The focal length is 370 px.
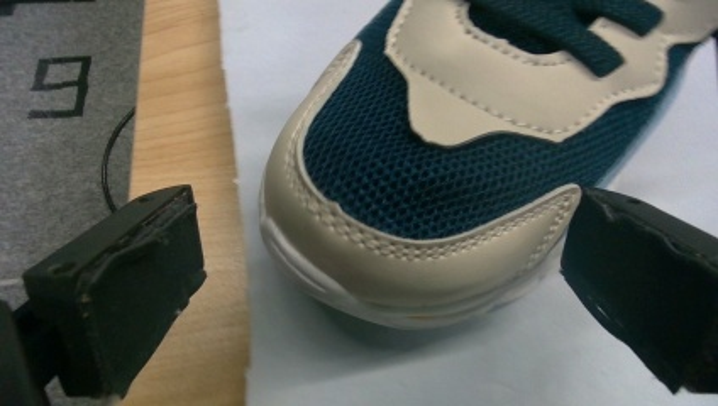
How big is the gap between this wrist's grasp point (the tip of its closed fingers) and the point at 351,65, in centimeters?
3.8

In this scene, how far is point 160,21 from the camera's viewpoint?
7.16 inches

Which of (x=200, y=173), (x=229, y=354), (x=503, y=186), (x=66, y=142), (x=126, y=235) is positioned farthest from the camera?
(x=66, y=142)

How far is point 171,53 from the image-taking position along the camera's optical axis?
6.83 inches

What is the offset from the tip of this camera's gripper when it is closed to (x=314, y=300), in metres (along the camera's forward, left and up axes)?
(0.024, 0.021, -0.039)

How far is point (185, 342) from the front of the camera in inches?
5.11

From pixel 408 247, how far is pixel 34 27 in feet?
4.338

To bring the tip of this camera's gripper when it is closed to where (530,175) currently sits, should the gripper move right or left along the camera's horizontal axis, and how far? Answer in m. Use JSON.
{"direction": "right", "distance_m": 0.041}

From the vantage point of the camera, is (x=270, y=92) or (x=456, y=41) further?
(x=270, y=92)

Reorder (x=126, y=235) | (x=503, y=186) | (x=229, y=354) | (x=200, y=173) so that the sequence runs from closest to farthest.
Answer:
(x=126, y=235) → (x=503, y=186) → (x=229, y=354) → (x=200, y=173)

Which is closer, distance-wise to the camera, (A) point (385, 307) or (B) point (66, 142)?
(A) point (385, 307)

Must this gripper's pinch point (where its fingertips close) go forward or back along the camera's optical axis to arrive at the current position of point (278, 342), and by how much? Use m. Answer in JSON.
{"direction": "forward", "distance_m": 0.021}

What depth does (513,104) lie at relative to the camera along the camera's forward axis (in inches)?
4.05

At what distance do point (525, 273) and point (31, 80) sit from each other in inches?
47.87

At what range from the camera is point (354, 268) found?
96mm

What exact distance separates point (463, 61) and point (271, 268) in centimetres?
9.6

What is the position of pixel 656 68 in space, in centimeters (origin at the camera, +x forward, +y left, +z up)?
(11.0, -8.9, 4.1)

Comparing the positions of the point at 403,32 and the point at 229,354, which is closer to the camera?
the point at 403,32

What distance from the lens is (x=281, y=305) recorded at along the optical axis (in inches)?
5.22

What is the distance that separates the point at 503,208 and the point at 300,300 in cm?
7.7

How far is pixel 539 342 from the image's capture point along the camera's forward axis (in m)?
0.119

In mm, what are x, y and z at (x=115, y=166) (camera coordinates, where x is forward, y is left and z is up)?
(821, 547, 83)

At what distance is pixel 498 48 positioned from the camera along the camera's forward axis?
0.350 ft

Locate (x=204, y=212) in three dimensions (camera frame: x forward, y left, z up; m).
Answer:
(0.147, 0.062, -0.004)

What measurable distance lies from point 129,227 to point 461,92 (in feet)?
0.288

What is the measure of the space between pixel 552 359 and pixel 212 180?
0.140 metres

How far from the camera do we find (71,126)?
2.803ft
